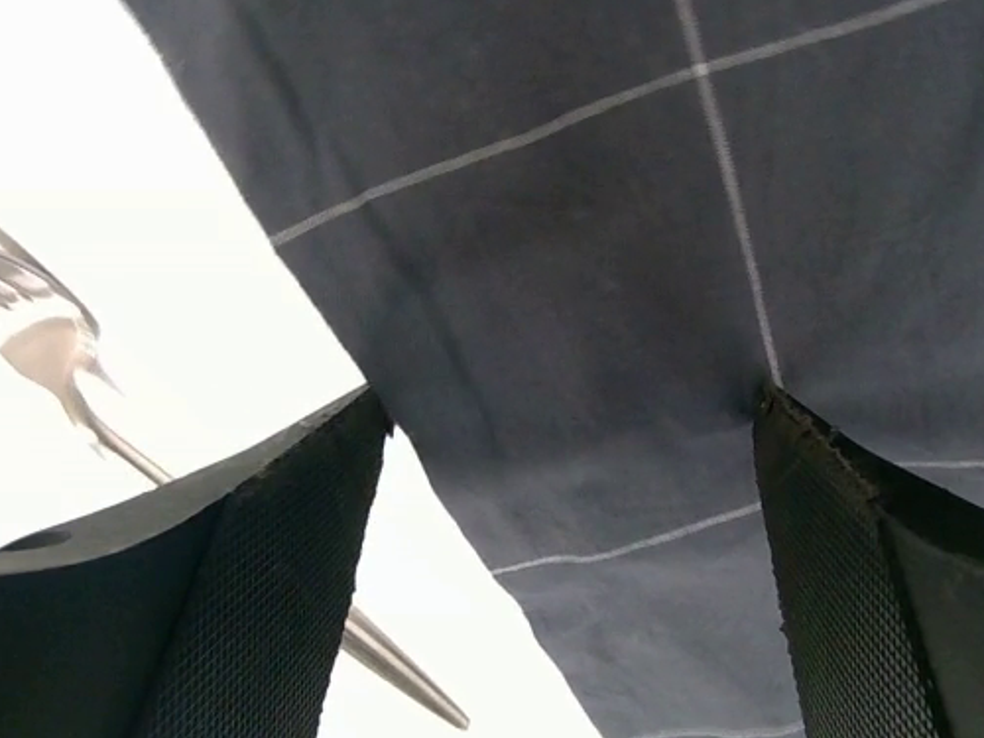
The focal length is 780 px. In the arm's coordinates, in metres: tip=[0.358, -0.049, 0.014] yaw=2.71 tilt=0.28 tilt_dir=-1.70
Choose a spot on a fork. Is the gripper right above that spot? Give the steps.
Fork: pixel (20, 307)
Where the gripper would land: (565, 396)
Offset right in the picture ~ -0.111 m
Offset up in the picture ~ 0.012 m
Picture right, in the arm's axes = (cos(yaw), sin(yaw)) = (cos(2.71), sin(2.71)) = (-0.908, 0.418)
Picture up, in the arm's axes = (-sin(yaw), cos(yaw)) = (-0.418, -0.908)
Move = offset right * picture right + offset up * picture up = -0.111 * (-0.908, 0.418) + 0.012 * (-0.418, -0.908) = (0.096, -0.057) m
Goal = tip + move = (0.358, -0.049) + (0.096, -0.057) = (0.454, -0.106) m
Length of the move = sqrt(0.096**2 + (-0.057)**2) = 0.112 m
Lined up (within 0.02 m)? 0.112 >= 0.02, so no
